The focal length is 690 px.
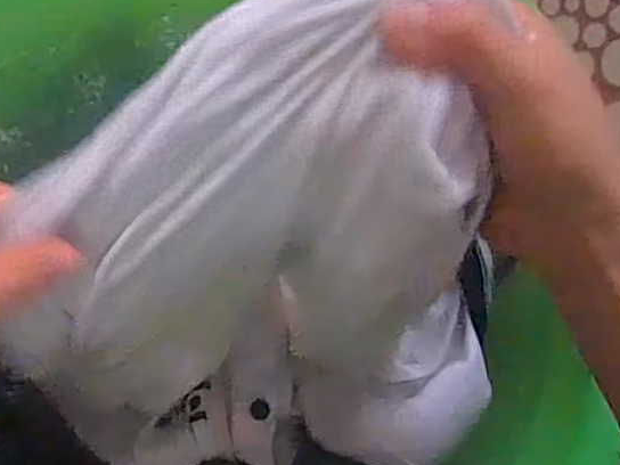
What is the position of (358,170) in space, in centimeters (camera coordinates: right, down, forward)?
(1.6, -2.1, 25.1)

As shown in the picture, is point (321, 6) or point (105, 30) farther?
point (105, 30)

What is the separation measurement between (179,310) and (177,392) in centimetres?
10.5

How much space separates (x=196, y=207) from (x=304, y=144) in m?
0.049

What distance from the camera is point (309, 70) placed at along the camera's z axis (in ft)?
0.822

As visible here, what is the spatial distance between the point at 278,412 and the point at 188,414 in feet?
0.172

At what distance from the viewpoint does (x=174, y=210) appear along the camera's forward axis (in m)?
0.264

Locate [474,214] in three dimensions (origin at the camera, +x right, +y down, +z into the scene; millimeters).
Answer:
(62, -5, 272)

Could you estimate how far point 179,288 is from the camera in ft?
0.949

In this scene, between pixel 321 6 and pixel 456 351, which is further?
pixel 456 351

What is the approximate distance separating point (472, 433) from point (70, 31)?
32.6 centimetres

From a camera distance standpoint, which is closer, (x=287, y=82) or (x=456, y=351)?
(x=287, y=82)

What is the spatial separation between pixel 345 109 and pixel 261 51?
3.6 centimetres

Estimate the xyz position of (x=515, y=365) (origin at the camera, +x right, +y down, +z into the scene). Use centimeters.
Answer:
(12.0, 8.0, 40.7)

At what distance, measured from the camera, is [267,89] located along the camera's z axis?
0.829ft

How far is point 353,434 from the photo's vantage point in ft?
1.328

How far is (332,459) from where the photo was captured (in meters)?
0.403

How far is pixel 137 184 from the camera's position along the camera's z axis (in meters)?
0.256

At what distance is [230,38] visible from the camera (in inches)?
9.77

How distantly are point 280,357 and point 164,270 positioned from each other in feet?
0.432

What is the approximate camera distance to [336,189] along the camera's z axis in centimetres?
25.7
